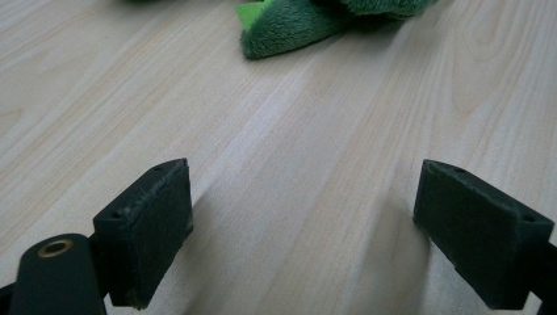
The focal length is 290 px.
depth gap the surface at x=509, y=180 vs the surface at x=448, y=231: 3.5 cm
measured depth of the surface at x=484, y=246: 6.4 cm
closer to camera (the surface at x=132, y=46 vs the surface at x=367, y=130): the surface at x=367, y=130
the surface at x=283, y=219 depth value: 10.3 cm
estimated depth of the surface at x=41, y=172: 11.1 cm
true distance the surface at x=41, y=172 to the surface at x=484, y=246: 14.8 cm
